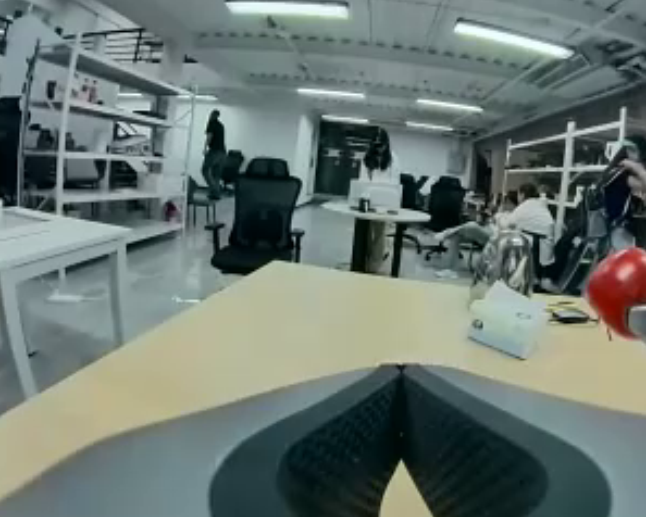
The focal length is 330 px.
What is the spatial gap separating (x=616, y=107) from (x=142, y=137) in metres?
5.616

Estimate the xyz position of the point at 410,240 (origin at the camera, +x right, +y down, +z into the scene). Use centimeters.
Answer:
(140.7, -28.9, 522.9)

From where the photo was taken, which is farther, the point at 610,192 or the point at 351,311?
the point at 610,192

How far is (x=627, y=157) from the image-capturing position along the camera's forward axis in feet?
5.057

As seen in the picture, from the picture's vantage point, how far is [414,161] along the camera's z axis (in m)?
5.156

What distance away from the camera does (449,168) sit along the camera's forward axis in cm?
496.8

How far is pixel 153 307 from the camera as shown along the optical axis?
7.997 ft

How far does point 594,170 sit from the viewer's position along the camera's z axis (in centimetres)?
253.8

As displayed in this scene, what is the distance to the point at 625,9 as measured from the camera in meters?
1.593

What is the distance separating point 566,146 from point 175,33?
5.194 m

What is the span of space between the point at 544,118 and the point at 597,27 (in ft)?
7.783

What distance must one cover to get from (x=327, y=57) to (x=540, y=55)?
289.2 centimetres

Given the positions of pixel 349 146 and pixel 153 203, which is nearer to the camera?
pixel 153 203

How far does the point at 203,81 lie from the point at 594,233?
594.4 cm

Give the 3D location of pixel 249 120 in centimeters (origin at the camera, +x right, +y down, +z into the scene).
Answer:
(-129.6, -226.3, 524.6)

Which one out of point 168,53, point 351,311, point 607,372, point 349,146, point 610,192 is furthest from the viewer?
point 349,146

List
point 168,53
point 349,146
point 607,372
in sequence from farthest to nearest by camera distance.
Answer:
point 349,146, point 168,53, point 607,372

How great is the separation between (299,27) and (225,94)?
2106 mm

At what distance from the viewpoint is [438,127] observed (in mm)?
4799

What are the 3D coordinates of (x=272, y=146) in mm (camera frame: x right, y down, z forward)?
(-871, -1834, 5317)

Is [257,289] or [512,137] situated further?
[512,137]

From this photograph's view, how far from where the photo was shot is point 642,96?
224.8 centimetres

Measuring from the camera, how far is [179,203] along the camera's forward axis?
4.422 meters
